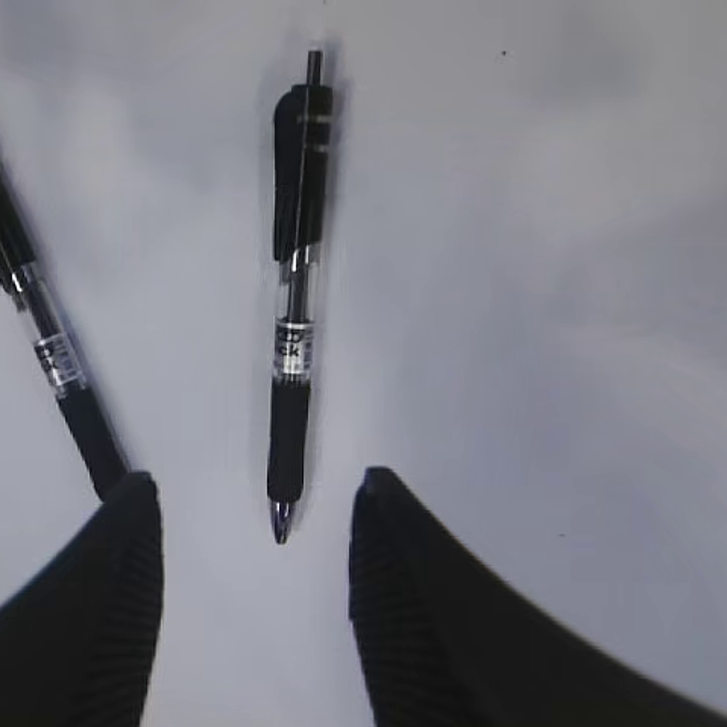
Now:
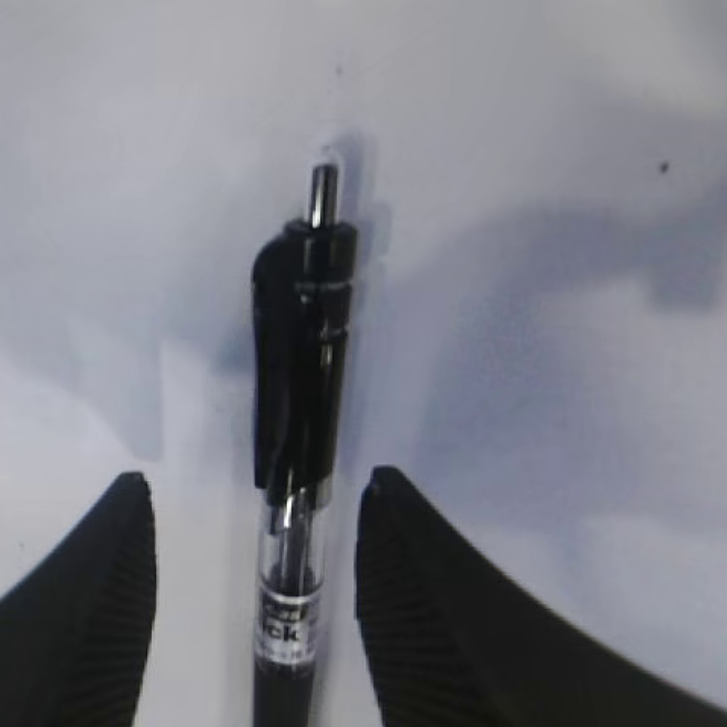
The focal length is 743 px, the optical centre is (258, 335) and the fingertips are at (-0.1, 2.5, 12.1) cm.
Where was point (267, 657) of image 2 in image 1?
[280, 370]
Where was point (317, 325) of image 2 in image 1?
[310, 141]
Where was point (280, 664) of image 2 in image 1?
[287, 374]
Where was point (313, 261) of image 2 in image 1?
[308, 103]
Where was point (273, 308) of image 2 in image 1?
[285, 134]
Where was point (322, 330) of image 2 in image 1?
[313, 144]
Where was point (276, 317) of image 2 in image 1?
[287, 140]
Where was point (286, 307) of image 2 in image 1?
[292, 132]
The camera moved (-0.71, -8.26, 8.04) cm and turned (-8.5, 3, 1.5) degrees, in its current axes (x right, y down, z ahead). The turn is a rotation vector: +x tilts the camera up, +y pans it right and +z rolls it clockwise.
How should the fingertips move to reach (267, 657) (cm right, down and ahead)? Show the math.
In image 1: (280, 370)
Lens distortion: small
Without the rotation = (280, 370) rotated by (8.5, -3, -1.5) degrees = (240, 259)
Parallax in y = 259 - 657 = -398 px
Pixels from centre = 259 - 335 = -76 px
Depth = (focal length * move down - pixels from centre * move ahead) / parallax = (743 * (-8.26) - (-76) * 8.04) / (-398) = (-6137.18 - (-611.04)) / (-398) = -5526.14 / (-398) = 13.9 cm
Right of the camera = (x - centre x) * depth / focal length = (267 - 258) * 13.9 / 743 = 0.2 cm
Down from the camera = (y - centre y) * depth / focal length = (657 - 335) * 13.9 / 743 = 6.0 cm
From the fingertips = (right, down, depth) - fingertips = (0.2, 6.0, 13.9) - (-0.1, 2.5, 12.1) = (0.3, 3.5, 1.8) cm
Between the fingers? no
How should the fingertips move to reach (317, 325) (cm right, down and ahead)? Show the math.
In image 1: (310, 141)
Lens distortion: small
Without the rotation = (310, 141) rotated by (8.5, -3, -1.5) degrees = (266, 17)
Parallax in y = 17 - 325 = -308 px
Pixels from centre = 17 - 335 = -318 px
Depth = (focal length * move down - pixels from centre * move ahead) / parallax = (743 * (-8.26) - (-318) * 8.04) / (-308) = (-6137.18 - (-2556.72)) / (-308) = -3580.46 / (-308) = 11.6 cm
Right of the camera = (x - centre x) * depth / focal length = (317 - 258) * 11.6 / 743 = 0.9 cm
Down from the camera = (y - centre y) * depth / focal length = (325 - 335) * 11.6 / 743 = -0.2 cm
From the fingertips = (right, down, depth) - fingertips = (0.9, -0.2, 11.6) - (-0.1, 2.5, 12.1) = (1.0, -2.7, -0.5) cm
Between the fingers? no
